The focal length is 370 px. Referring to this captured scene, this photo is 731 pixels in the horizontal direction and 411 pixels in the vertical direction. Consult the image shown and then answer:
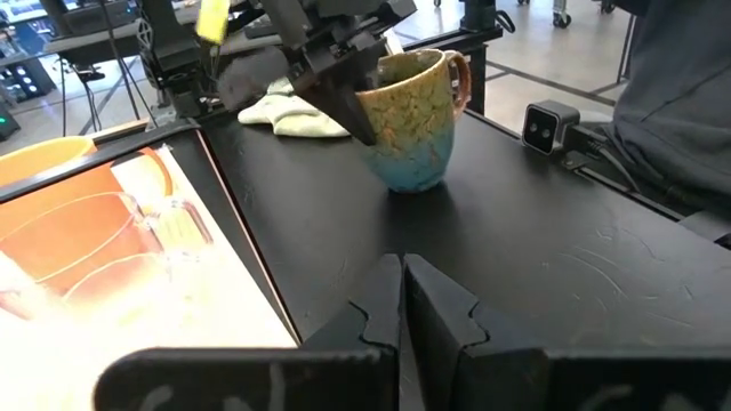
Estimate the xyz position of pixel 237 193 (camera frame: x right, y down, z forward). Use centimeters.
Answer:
(-15.5, -1.9, 43.4)

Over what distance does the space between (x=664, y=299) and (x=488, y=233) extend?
0.123 metres

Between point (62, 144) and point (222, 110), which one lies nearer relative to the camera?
point (62, 144)

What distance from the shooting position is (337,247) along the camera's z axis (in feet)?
1.079

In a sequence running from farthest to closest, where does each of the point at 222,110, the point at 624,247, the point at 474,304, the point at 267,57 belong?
the point at 222,110 → the point at 624,247 → the point at 267,57 → the point at 474,304

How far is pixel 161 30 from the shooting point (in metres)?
0.563

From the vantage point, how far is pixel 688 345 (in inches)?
8.29

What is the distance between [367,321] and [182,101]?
697 millimetres

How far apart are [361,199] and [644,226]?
0.803ft

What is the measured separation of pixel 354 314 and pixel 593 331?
219mm

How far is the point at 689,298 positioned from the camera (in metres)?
0.233

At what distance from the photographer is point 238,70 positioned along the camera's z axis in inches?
9.52

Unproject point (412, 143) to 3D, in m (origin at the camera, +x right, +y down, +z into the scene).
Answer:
(0.037, -0.056, 0.313)

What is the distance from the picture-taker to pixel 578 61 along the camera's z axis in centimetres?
285.6

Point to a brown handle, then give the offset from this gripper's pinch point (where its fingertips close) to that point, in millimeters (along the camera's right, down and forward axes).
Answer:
[460, 74], offset (71, -137, 214)

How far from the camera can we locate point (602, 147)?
1.128 ft

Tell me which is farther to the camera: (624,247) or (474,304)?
(624,247)

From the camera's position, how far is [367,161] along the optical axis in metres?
0.351
